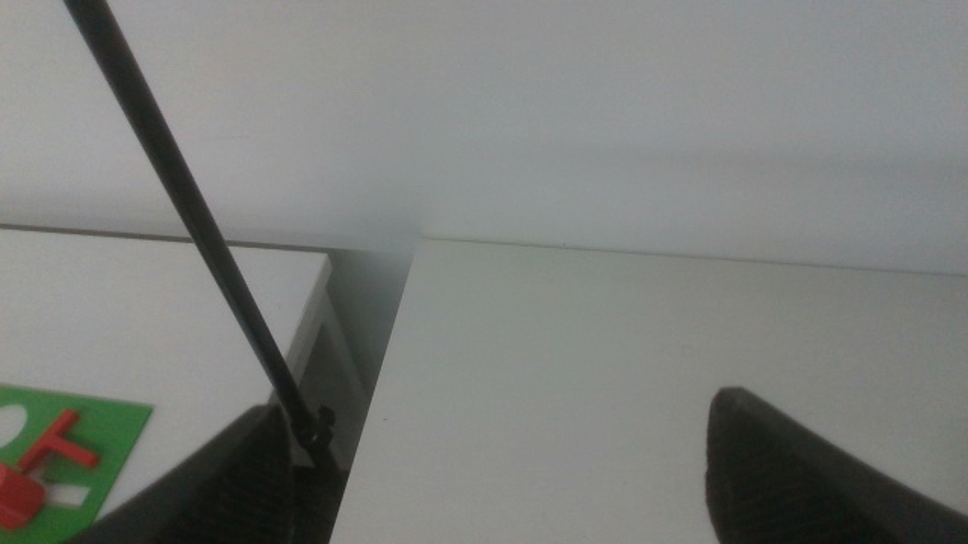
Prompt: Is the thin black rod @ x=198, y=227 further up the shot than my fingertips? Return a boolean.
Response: true

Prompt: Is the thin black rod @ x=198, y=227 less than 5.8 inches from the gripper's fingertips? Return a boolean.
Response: false

